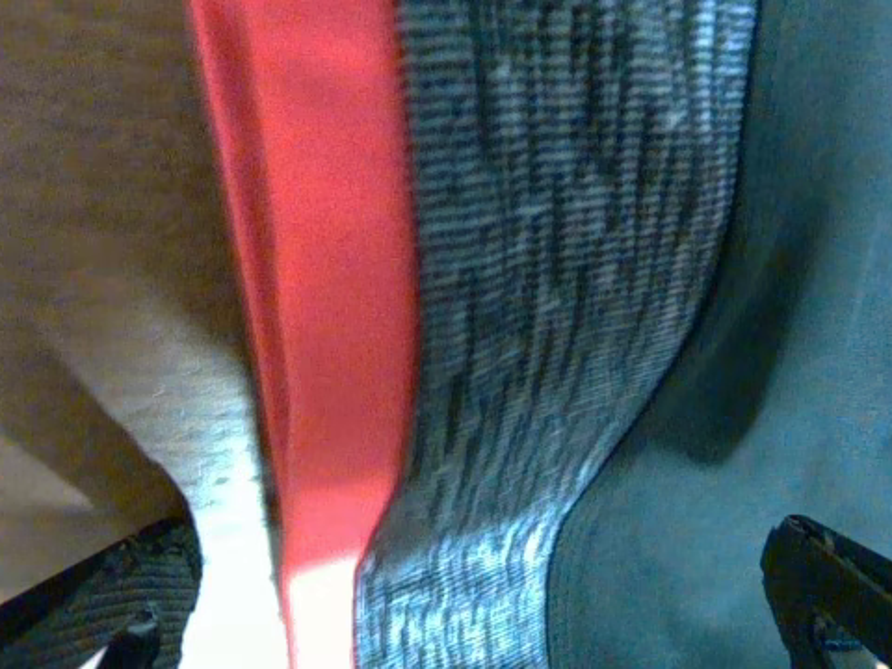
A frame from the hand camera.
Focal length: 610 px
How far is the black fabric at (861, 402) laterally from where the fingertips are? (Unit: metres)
right 0.100 m
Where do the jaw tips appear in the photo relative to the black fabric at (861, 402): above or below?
below
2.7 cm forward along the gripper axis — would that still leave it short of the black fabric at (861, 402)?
yes
